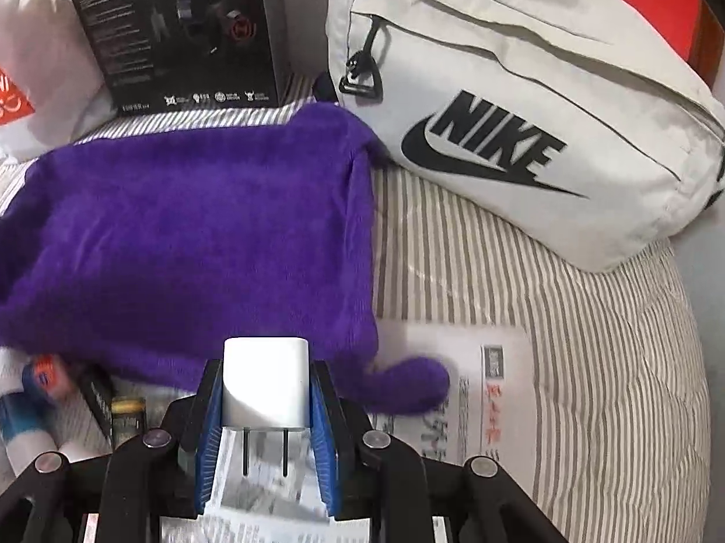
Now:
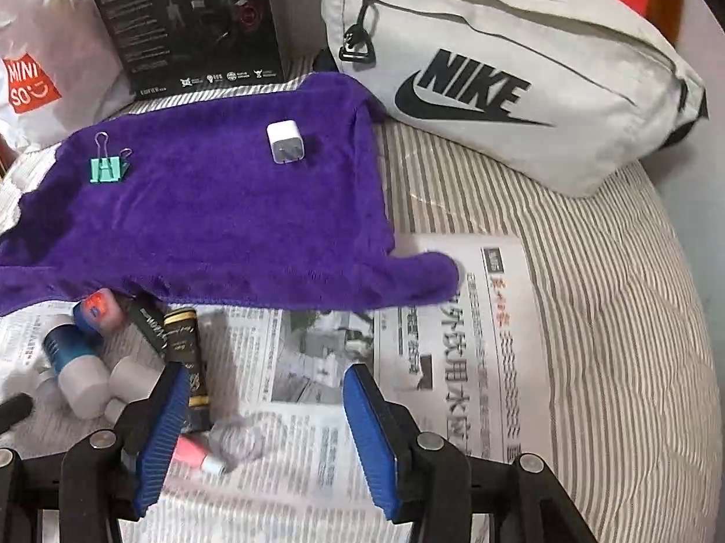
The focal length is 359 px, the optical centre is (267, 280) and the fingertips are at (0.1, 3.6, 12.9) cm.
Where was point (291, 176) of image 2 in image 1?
[271, 231]
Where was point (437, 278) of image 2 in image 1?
[422, 392]
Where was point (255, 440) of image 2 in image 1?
out of view
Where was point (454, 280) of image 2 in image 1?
[443, 390]
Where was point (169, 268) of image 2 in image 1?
[127, 331]
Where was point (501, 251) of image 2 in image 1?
[504, 351]
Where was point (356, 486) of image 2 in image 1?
out of view
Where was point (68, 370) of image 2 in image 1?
[16, 440]
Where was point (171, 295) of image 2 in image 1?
[127, 366]
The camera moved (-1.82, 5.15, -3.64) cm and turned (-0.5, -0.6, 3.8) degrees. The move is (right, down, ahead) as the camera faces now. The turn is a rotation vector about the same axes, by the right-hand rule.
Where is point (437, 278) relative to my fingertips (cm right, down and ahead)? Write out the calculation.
In image 1: (422, 392)
Lens distortion: too large to triangulate
Depth ≈ 20.1 cm
Right of the camera ≈ 10.3 cm
Down from the camera ≈ -0.1 cm
From the fingertips = (right, down, depth) - fingertips = (10.3, -0.1, 20.1) - (0.1, 3.6, 12.9) = (10.2, -3.7, 7.2) cm
Between the fingers? no
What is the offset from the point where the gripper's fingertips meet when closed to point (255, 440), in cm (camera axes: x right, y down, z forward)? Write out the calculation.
In image 1: out of view, so can't triangulate
Depth ≈ 19.4 cm
Right of the camera ≈ -0.7 cm
Down from the camera ≈ 9.3 cm
From the fingertips = (right, down, depth) - fingertips = (-0.7, 9.3, 19.4) - (0.1, 3.6, 12.9) = (-0.8, 5.7, 6.5) cm
Between the fingers? no
